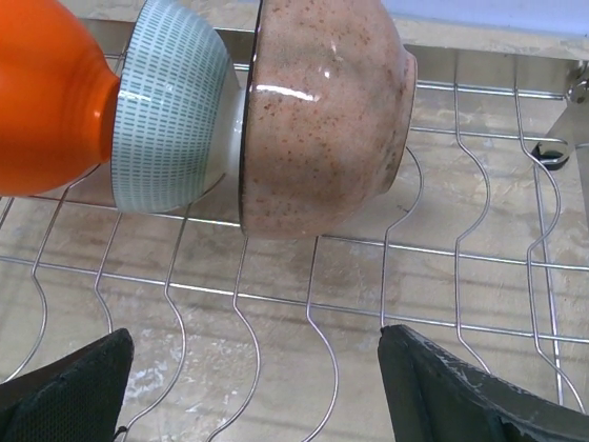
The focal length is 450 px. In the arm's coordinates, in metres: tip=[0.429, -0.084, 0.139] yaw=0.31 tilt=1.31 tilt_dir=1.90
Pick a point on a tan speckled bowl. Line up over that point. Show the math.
Tan speckled bowl: pixel (333, 67)
Where the gripper would land: (281, 399)
Offset right in the picture ~ 0.025 m
Offset up in the picture ~ 0.091 m
Picture right, in the arm's axes = (cos(yaw), sin(yaw)) = (cos(0.31), sin(0.31)) = (0.952, 0.305)
Picture up, in the arm's axes = (-sin(yaw), cos(yaw)) = (-0.305, 0.952)
Move = offset right * picture right + offset up * picture up = 0.025 * (0.952, 0.305) + 0.091 * (-0.305, 0.952) = (-0.004, 0.094) m
Goal = tip + move = (0.429, -0.084) + (-0.004, 0.094) = (0.425, 0.010) m
Distance to move = sqrt((-0.004)**2 + 0.094**2) = 0.094 m
Lined up before the move (within 0.02 m)? 0.094 >= 0.02, so no
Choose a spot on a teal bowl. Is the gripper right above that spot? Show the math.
Teal bowl: pixel (182, 95)
Where the gripper would land: (281, 399)
Offset right in the picture ~ -0.041 m
Offset up in the picture ~ 0.113 m
Picture right, in the arm's axes = (cos(yaw), sin(yaw)) = (cos(0.31), sin(0.31)) = (0.952, 0.305)
Picture up, in the arm's axes = (-sin(yaw), cos(yaw)) = (-0.305, 0.952)
Move = offset right * picture right + offset up * picture up = -0.041 * (0.952, 0.305) + 0.113 * (-0.305, 0.952) = (-0.073, 0.095) m
Goal = tip + move = (0.429, -0.084) + (-0.073, 0.095) = (0.356, 0.011) m
Distance to move = sqrt((-0.073)**2 + 0.095**2) = 0.120 m
Lined up (within 0.02 m)? 0.120 >= 0.02, so no
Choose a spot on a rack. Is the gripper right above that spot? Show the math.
Rack: pixel (482, 257)
Where the gripper would land: (281, 399)
Offset right in the picture ~ 0.129 m
Offset up in the picture ~ 0.088 m
Picture right, in the arm's axes = (cos(yaw), sin(yaw)) = (cos(0.31), sin(0.31)) = (0.952, 0.305)
Picture up, in the arm's axes = (-sin(yaw), cos(yaw)) = (-0.305, 0.952)
Move = offset right * picture right + offset up * picture up = 0.129 * (0.952, 0.305) + 0.088 * (-0.305, 0.952) = (0.096, 0.123) m
Goal = tip + move = (0.429, -0.084) + (0.096, 0.123) = (0.525, 0.039) m
Distance to move = sqrt(0.096**2 + 0.123**2) = 0.156 m
Lined up (within 0.02 m)? 0.156 >= 0.02, so no
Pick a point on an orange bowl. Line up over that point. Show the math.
Orange bowl: pixel (29, 94)
Where the gripper would land: (281, 399)
Offset right in the picture ~ -0.114 m
Offset up in the picture ~ 0.119 m
Picture right, in the arm's axes = (cos(yaw), sin(yaw)) = (cos(0.31), sin(0.31)) = (0.952, 0.305)
Picture up, in the arm's axes = (-sin(yaw), cos(yaw)) = (-0.305, 0.952)
Move = offset right * picture right + offset up * picture up = -0.114 * (0.952, 0.305) + 0.119 * (-0.305, 0.952) = (-0.145, 0.079) m
Goal = tip + move = (0.429, -0.084) + (-0.145, 0.079) = (0.284, -0.005) m
Distance to move = sqrt((-0.145)**2 + 0.079**2) = 0.165 m
Lined up before the move (within 0.02 m)? 0.165 >= 0.02, so no
